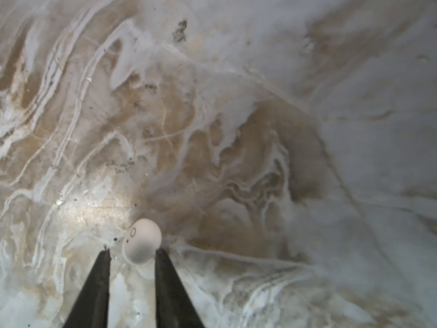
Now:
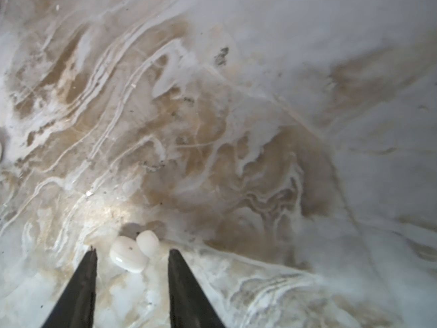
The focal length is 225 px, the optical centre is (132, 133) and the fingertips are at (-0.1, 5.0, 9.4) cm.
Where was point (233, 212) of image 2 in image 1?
[214, 206]
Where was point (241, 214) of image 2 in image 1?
[223, 207]
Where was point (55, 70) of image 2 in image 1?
[6, 74]
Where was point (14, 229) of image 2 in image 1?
out of view
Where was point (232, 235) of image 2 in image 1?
[216, 231]
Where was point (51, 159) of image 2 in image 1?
[16, 171]
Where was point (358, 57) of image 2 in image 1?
[338, 8]
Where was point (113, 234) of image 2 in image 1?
[90, 243]
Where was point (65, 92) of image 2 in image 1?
[19, 96]
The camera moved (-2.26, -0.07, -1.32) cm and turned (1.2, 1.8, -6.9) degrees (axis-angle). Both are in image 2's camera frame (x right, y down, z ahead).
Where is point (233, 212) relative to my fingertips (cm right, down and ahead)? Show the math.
Same point in image 1: (214, 206)
Lens distortion: small
Without the rotation = (214, 206) rotated by (-1.2, -1.8, 6.9) degrees = (197, 219)
Parallax in x = 197 - 233 = -36 px
Pixels from centre = 197 - 132 = 65 px
Depth = (focal length * move right - pixels from centre * move ahead) / parallax = (225 * (-2.26) - 65 * (-1.32)) / (-36) = (-508.5 - (-85.8)) / (-36) = -422.7 / (-36) = 11.7 cm
Right of the camera: about 5.3 cm
Down from the camera: about 3.8 cm
From the fingertips = (right, down, depth) - fingertips = (5.3, 3.8, 11.7) - (-0.1, 5.0, 9.4) = (5.4, -1.2, 2.3) cm
Between the fingers? no
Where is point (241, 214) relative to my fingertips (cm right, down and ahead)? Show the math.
Same point in image 1: (223, 207)
Lens distortion: small
Without the rotation = (223, 207) rotated by (-1.2, -1.8, 6.9) degrees = (206, 221)
Parallax in x = 206 - 241 = -35 px
Pixels from centre = 206 - 132 = 74 px
Depth = (focal length * move right - pixels from centre * move ahead) / parallax = (225 * (-2.26) - 74 * (-1.32)) / (-35) = (-508.5 - (-97.68)) / (-35) = -410.82 / (-35) = 11.7 cm
Right of the camera: about 5.7 cm
Down from the camera: about 3.9 cm
From the fingertips = (right, down, depth) - fingertips = (5.7, 3.9, 11.7) - (-0.1, 5.0, 9.4) = (5.8, -1.1, 2.3) cm
Between the fingers? no
